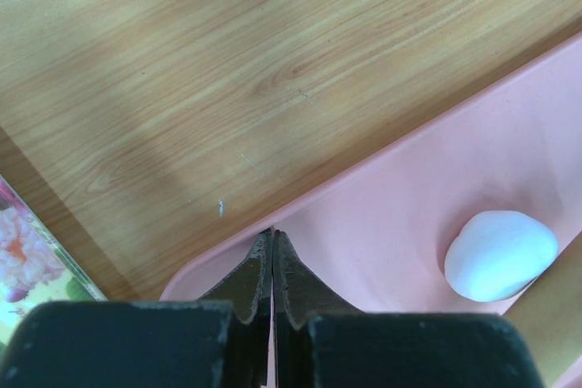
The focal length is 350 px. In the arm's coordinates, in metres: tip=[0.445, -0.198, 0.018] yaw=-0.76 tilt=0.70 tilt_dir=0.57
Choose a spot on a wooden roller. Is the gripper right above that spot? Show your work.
Wooden roller: pixel (558, 314)
Spot straight below the gripper: (271, 234)
Gap right in the image ≈ 0.110 m
Gap up in the image ≈ -0.026 m
Image right, in the arm's axes = (cos(yaw), sin(yaw)) = (cos(-0.76), sin(-0.76)) = (0.725, -0.689)
Image up, in the arm's axes = (-sin(yaw), cos(yaw)) = (0.689, 0.725)
Move = gap right × image right + gap up × image up = 0.110 × (0.725, -0.689) + (-0.026) × (0.689, 0.725) = (0.062, -0.095) m
Target = tip + move = (0.445, -0.198) + (0.062, -0.095) = (0.507, -0.293) m
Length of the move = √(0.062² + (-0.095)²) = 0.113 m
Lined up (within 0.02 m)? 0.113 ≥ 0.02, so no
